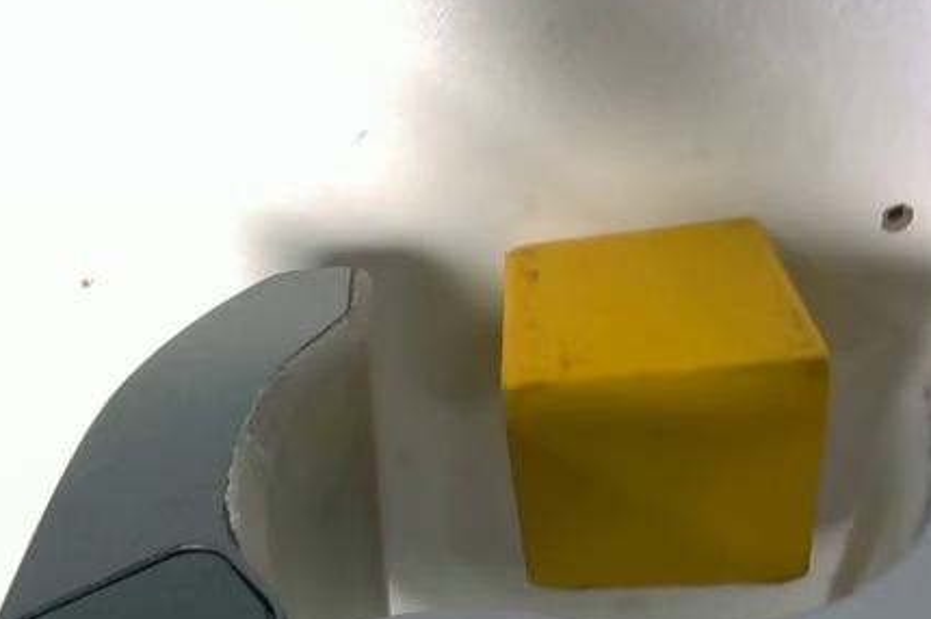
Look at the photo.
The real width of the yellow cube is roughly 4 cm.
